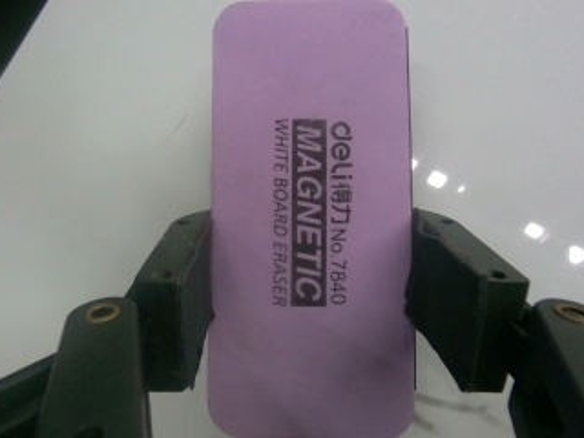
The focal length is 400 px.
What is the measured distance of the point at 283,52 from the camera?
0.294 feet

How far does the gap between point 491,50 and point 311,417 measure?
118mm

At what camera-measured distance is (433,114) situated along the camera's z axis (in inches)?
4.99

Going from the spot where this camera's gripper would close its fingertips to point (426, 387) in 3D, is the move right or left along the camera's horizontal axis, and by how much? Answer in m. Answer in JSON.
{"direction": "right", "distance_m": 0.037}

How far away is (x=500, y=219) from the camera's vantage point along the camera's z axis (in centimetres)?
11.7

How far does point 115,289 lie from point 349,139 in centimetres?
10.6

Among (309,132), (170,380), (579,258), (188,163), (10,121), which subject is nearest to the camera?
(170,380)

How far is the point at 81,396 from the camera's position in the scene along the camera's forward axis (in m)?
0.047

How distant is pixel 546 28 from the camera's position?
121 millimetres

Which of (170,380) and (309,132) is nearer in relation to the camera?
(170,380)

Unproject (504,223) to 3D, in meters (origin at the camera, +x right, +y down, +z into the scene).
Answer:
(0.061, 0.001, 0.117)

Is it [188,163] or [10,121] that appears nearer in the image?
[188,163]

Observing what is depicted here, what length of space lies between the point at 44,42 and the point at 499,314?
207 millimetres

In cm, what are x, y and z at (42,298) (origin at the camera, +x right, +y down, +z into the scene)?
(-10.0, 3.2, 15.4)

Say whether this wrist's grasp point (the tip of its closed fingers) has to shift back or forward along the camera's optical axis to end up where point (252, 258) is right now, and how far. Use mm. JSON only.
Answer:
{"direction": "back", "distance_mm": 21}

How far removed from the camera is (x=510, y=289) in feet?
0.219

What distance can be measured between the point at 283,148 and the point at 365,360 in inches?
2.06

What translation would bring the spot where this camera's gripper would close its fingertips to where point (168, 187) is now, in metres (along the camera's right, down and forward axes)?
(-0.050, -0.018, 0.035)

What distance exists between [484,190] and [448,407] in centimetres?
6.6

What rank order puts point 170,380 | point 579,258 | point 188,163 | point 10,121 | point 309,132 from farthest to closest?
point 10,121 → point 188,163 → point 579,258 → point 309,132 → point 170,380

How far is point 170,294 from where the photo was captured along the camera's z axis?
6.6 centimetres

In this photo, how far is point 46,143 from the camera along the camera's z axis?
166 mm

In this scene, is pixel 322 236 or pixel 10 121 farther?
pixel 10 121

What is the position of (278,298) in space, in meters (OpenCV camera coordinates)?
(-0.003, 0.018, 0.092)

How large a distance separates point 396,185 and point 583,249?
0.060 m

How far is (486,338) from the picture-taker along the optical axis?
68mm

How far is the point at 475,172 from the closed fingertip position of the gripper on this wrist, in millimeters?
55
